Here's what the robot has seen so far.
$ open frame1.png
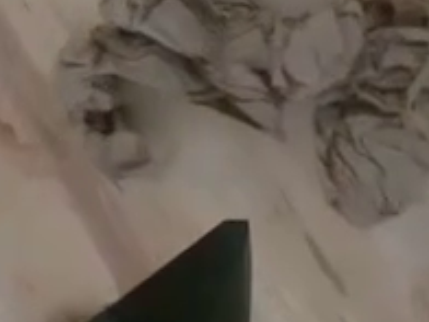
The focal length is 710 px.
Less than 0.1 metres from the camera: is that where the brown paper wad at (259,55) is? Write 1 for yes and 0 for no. 0
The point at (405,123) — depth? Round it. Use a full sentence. In this image, the depth of the point at (405,123) is roughly 0.21 metres.
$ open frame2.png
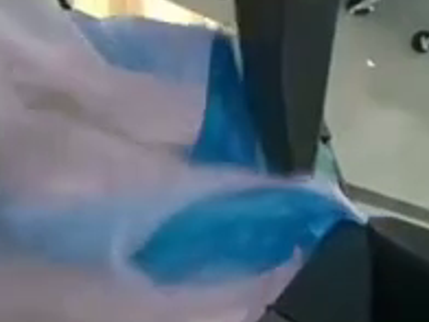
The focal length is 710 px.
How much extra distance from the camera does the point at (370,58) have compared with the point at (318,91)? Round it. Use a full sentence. The front-to-back separation from the point at (318,91) back to the point at (370,58) is 3.07 metres.
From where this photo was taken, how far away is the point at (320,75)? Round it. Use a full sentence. Looking through the camera, the point at (320,75) is about 0.11 metres away.
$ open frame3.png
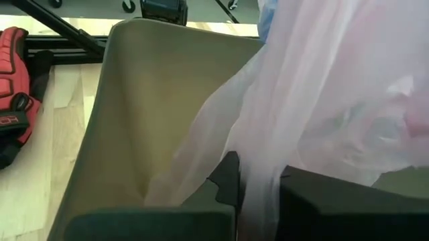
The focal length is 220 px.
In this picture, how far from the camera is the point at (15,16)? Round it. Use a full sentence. Along the camera's viewing axis, the point at (15,16) is 0.48 metres out.
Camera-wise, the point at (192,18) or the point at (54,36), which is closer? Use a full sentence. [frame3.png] Between the point at (192,18) and the point at (54,36), the lens is nearest to the point at (54,36).
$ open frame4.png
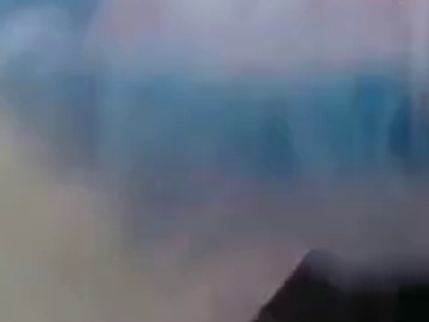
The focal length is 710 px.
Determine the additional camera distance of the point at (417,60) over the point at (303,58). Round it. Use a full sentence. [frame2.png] The point at (417,60) sits deeper in the scene than the point at (303,58), by 3.38 metres.
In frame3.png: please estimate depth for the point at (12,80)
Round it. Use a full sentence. The camera is separated from the point at (12,80) by 0.29 metres.
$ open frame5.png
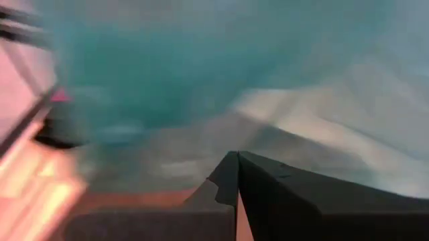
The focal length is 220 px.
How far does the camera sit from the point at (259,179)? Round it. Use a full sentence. The point at (259,179) is at a depth of 0.07 metres.
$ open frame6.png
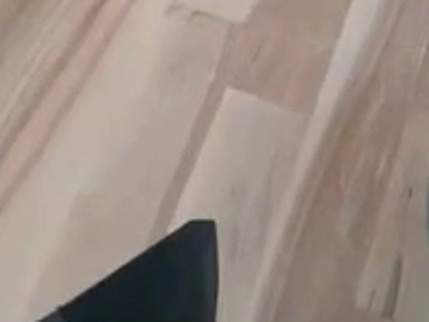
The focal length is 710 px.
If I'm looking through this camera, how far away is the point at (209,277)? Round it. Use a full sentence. The distance from the camera to the point at (209,277) is 0.10 metres.
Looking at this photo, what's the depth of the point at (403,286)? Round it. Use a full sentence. From where the picture was taken, the point at (403,286) is about 0.31 metres away.
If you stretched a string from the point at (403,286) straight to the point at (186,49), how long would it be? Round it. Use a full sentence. The Euclidean distance from the point at (403,286) to the point at (186,49) measures 0.15 metres.
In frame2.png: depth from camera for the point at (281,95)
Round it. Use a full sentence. The depth of the point at (281,95) is 0.11 metres.
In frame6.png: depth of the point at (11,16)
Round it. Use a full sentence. From where the picture was taken, the point at (11,16) is about 0.36 metres away.
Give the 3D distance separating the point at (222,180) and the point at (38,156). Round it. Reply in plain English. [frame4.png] Straight-line distance, the point at (222,180) to the point at (38,156): 0.04 metres.
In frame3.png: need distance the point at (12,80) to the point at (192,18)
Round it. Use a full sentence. Going straight from the point at (12,80) to the point at (192,18) covers 2.41 metres.
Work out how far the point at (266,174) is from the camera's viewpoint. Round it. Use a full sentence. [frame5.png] In camera coordinates, the point at (266,174) has a depth of 0.08 metres.
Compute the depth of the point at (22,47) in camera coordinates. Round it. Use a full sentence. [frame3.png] Along the camera's viewing axis, the point at (22,47) is 0.34 metres out.
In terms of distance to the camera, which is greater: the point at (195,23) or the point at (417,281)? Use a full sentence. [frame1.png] Between the point at (195,23) and the point at (417,281), the greater distance from the camera belongs to the point at (417,281).
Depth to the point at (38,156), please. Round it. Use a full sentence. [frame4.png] The point at (38,156) sits 0.17 metres from the camera.
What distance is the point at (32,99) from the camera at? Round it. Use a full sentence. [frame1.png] The depth of the point at (32,99) is 0.24 metres.
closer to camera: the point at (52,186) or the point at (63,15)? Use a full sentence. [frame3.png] Between the point at (63,15) and the point at (52,186), the nearer to the camera turns out to be the point at (52,186).
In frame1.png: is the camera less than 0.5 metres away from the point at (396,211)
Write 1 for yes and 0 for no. 1
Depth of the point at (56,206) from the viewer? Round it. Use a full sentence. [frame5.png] The point at (56,206) appears at a camera distance of 0.29 metres.
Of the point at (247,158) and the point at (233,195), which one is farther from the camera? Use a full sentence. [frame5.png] Between the point at (247,158) and the point at (233,195), the one that lies farther from the camera is the point at (247,158).
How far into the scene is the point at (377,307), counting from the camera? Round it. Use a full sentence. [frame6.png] The estimated depth of the point at (377,307) from the camera is 0.31 metres.
